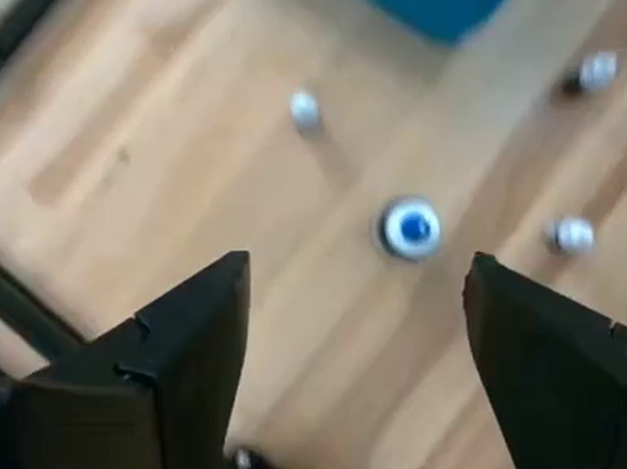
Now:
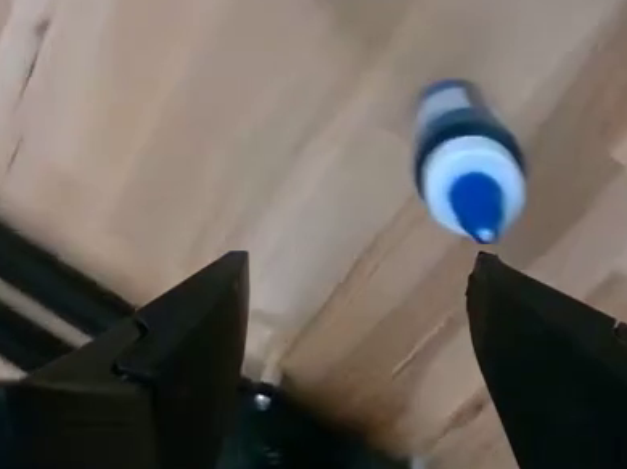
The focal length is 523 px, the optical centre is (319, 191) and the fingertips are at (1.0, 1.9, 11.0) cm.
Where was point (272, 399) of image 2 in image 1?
[252, 462]
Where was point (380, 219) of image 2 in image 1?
[342, 305]
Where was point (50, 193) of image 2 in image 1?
[92, 278]
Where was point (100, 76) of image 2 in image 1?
[157, 191]
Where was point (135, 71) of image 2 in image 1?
[184, 190]
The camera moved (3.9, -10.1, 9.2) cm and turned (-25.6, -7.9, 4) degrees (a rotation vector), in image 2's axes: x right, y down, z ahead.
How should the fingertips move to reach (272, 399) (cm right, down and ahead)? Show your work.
Same point in image 1: (252, 462)
Lens distortion: small
Without the rotation = (252, 462) rotated by (25.6, 7.9, -4) degrees = (338, 208)
Disparity in y = 208 - 399 = -191 px
Pixels from centre = 208 - 191 = 17 px
Depth = (focal length · move down - pixels from centre · move ahead) / disparity = (523 · (-10.1) - 17 · 9.2) / (-191) = (-5282.3 - 156.4) / (-191) = -5438.7 / (-191) = 28.5 cm
Right of the camera = (x - centre x) · depth / focal length = (272 - 319) · 28.5 / 523 = -2.6 cm
Down from the camera = (y - centre y) · depth / focal length = (399 - 191) · 28.5 / 523 = 11.3 cm
From the fingertips = (right, down, depth) - fingertips = (-2.6, 11.3, 28.5) - (1.0, 1.9, 11.0) = (-3.6, 9.4, 17.5) cm
Would the fingertips close on that exact spot? no
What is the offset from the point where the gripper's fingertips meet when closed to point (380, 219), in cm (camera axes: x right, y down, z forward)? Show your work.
Same point in image 1: (342, 305)
Lens distortion: small
Without the rotation = (342, 305) rotated by (25.6, 7.9, -4) degrees = (416, 62)
Disparity in y = 62 - 219 = -157 px
Pixels from centre = 62 - 191 = -129 px
Depth = (focal length · move down - pixels from centre · move ahead) / disparity = (523 · (-10.1) - (-129) · 9.2) / (-157) = (-5282.3 - (-1186.8)) / (-157) = -4095.5 / (-157) = 26.1 cm
Right of the camera = (x - centre x) · depth / focal length = (380 - 319) · 26.1 / 523 = 3.0 cm
Down from the camera = (y - centre y) · depth / focal length = (219 - 191) · 26.1 / 523 = 1.4 cm
From the fingertips = (right, down, depth) - fingertips = (3.0, 1.4, 26.1) - (1.0, 1.9, 11.0) = (2.0, -0.5, 15.1) cm
Would the fingertips close on that exact spot? no
